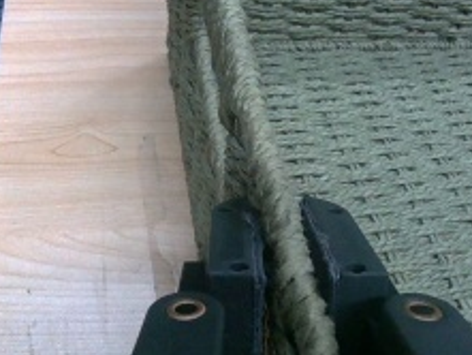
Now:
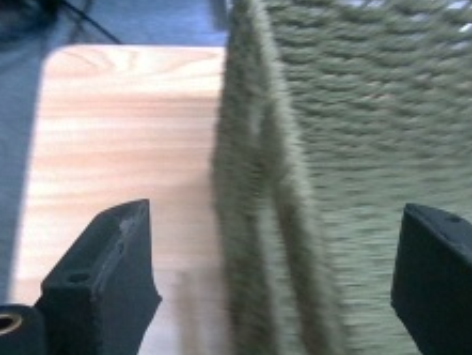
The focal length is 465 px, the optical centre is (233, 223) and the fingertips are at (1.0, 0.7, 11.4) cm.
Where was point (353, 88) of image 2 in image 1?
out of view
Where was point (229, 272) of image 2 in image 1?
[185, 136]
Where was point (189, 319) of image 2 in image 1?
[149, 174]
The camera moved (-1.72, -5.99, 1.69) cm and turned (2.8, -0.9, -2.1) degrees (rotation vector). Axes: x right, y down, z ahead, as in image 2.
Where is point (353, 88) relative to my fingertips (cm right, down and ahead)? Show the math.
In image 1: out of view, so can't triangulate
Estimated depth ≈ 24.0 cm
Right of the camera = (x − centre x) × depth / focal length = (353 − 233) × 24.0 / 465 = 6.2 cm
Down from the camera = (y − centre y) × depth / focal length = (88 − 223) × 24.0 / 465 = -7.0 cm
From the fingertips = (right, down, depth) − fingertips = (6.2, -7.0, 24.0) − (1.0, 0.7, 11.4) = (5.2, -7.7, 12.6) cm
Would closing now pinch that exact spot? no
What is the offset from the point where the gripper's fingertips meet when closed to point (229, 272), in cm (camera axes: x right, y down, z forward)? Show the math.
In image 1: (185, 136)
Lens distortion: small
Corrected for the turn = (185, 136) rotated by (-2.8, 0.9, 2.1) degrees = (195, 158)
Shift in y = 158 − 272 = -114 px
Pixels from centre = 158 − 223 = -65 px
Depth = (focal length × move down − pixels from centre × move ahead) / shift = (465 × (-5.99) − (-65) × 1.69) / (-114) = (-2785.35 − (-109.85)) / (-114) = -2675.5 / (-114) = 23.5 cm
Right of the camera = (x − centre x) × depth / focal length = (229 − 233) × 23.5 / 465 = -0.2 cm
Down from the camera = (y − centre y) × depth / focal length = (272 − 223) × 23.5 / 465 = 2.5 cm
From the fingertips = (right, down, depth) − fingertips = (-0.2, 2.5, 23.5) − (1.0, 0.7, 11.4) = (-1.2, 1.8, 12.1) cm
Would closing now pinch that exact spot? no
